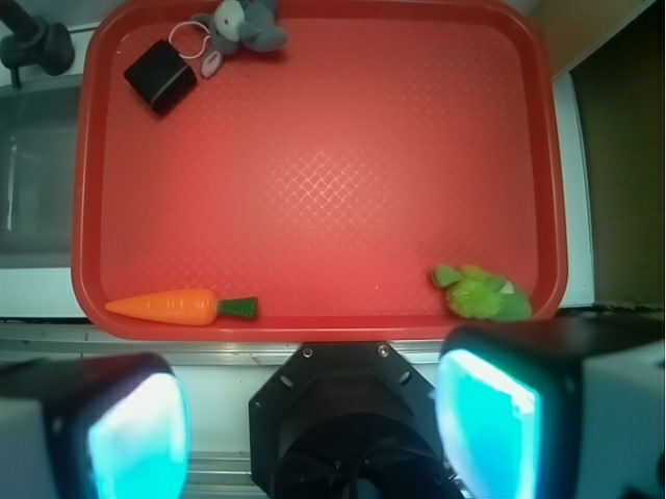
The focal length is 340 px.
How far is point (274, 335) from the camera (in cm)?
26.7
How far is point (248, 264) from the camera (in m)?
0.284
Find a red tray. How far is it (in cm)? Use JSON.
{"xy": [333, 177], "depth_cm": 29.1}
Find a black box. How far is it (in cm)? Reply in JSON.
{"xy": [161, 76], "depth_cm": 27.0}
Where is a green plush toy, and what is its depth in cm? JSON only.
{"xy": [481, 294], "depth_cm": 25.3}
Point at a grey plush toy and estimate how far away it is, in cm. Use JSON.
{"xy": [248, 23], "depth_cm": 26.1}
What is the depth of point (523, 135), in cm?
29.8
